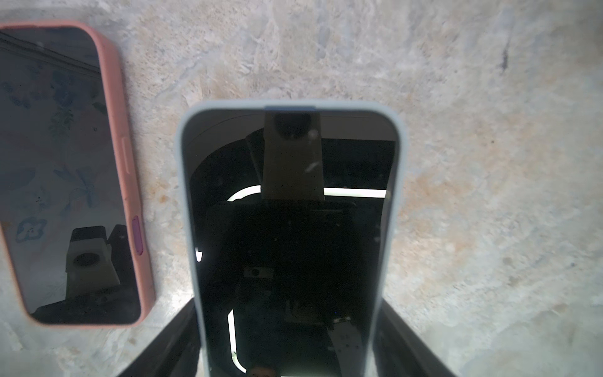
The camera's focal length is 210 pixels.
Give me the depth of the surface at (447, 113).
A: 109 millimetres B: 35 millimetres C: 75 millimetres D: 52 millimetres
=> A
Give me the depth of the surface at (91, 320).
A: 124 millimetres B: 60 millimetres C: 254 millimetres
=> A
How far does the surface at (139, 193) lie from the point of view of this shot?
A: 35 millimetres B: 19 millimetres C: 120 millimetres D: 65 millimetres
=> C
Check whether the distance from the camera to the surface at (508, 158) exceeds 70 millimetres.
A: Yes B: No
=> A
what depth is the surface at (356, 94) at
A: 230 millimetres B: 23 millimetres C: 50 millimetres D: 107 millimetres
=> D
Report the depth value at the surface at (214, 320).
A: 88 millimetres B: 167 millimetres
=> A
From the camera, how far is the surface at (417, 150)?
A: 112 millimetres B: 303 millimetres C: 498 millimetres D: 185 millimetres
=> A
Distance from the surface at (356, 94) to the surface at (91, 320)?
A: 111 millimetres B: 329 millimetres C: 567 millimetres D: 191 millimetres
=> D
